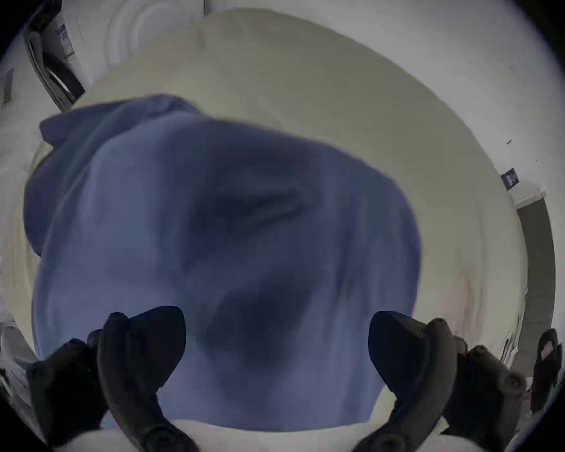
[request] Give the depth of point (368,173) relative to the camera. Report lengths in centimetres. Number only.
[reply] 16.5
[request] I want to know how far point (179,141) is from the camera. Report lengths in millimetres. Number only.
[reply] 133
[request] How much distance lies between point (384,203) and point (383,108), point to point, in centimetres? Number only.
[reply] 18.1
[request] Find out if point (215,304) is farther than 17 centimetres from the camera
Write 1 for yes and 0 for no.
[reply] 0
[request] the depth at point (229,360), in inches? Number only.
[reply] 4.0
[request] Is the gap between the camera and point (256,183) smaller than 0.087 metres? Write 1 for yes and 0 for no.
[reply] 0
